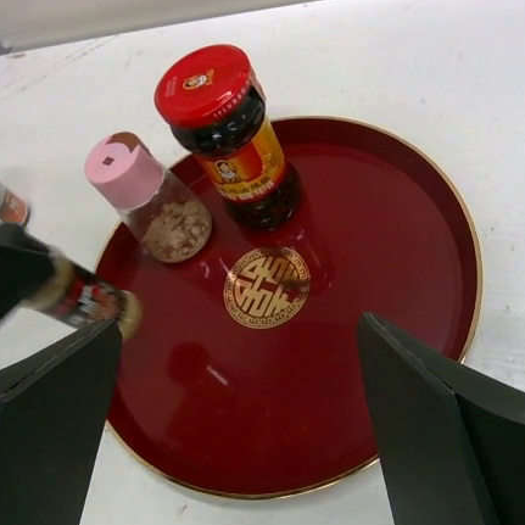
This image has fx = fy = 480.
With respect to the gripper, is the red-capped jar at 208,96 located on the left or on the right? left
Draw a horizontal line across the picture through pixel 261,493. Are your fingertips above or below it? above
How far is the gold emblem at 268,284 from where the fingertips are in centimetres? 22.1 cm
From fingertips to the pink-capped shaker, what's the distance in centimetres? 23.3 cm
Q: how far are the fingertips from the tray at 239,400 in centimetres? 20.1 cm
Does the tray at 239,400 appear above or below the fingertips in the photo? below
